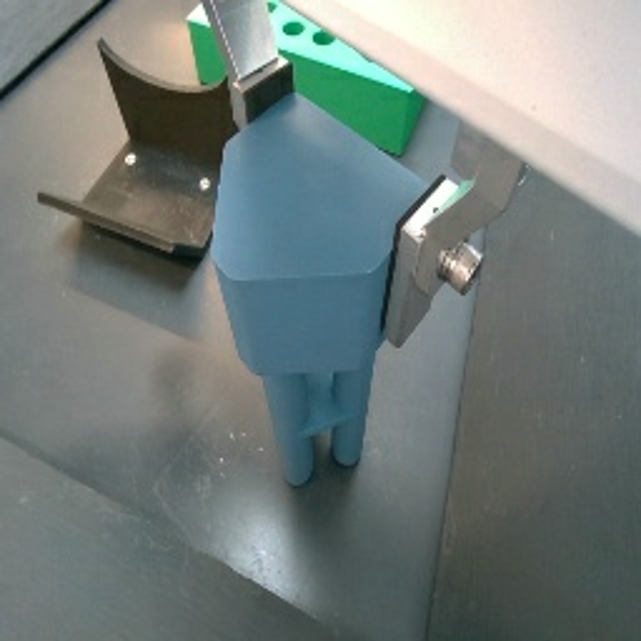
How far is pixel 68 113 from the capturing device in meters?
0.399

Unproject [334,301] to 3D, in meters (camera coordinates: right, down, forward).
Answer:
(0.006, -0.004, 0.118)

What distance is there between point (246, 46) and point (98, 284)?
0.227 m

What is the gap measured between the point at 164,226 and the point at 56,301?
0.091 metres

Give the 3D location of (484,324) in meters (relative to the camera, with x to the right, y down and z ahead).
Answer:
(0.115, 0.002, 0.261)

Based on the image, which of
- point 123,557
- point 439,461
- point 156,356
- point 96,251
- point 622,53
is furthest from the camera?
point 96,251

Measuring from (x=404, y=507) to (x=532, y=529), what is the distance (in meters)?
0.069

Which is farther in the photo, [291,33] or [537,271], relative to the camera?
[291,33]

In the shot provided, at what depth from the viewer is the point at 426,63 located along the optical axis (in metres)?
0.074

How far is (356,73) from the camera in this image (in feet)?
1.090

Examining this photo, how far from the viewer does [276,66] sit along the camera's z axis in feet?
0.462

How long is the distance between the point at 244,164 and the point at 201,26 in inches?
12.23

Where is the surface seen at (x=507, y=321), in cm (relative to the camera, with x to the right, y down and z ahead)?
(12.3, 0.1, 24.8)

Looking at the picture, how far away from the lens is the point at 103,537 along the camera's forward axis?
0.653 feet

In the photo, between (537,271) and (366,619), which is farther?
(537,271)

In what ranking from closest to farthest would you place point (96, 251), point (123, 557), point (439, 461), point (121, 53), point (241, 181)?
point (241, 181), point (123, 557), point (439, 461), point (96, 251), point (121, 53)

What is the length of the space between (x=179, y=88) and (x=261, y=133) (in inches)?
8.50

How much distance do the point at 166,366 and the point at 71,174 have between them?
19.7 cm

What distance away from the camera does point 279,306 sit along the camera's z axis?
11.9cm

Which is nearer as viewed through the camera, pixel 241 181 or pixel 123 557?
pixel 241 181

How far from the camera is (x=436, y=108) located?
39.2 cm

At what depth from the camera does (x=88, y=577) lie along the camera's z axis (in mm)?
180

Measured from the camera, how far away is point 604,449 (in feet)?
0.557
